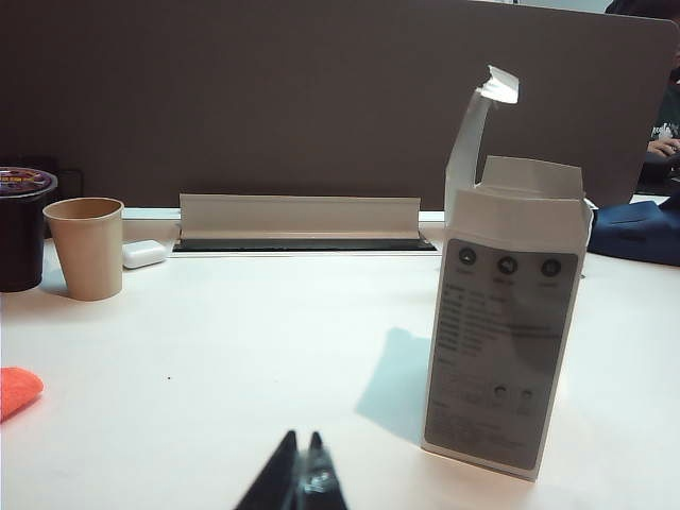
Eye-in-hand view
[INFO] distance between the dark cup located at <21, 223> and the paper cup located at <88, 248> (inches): 2.8
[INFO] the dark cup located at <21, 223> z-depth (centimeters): 48.3
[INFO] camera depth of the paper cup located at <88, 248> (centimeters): 48.4
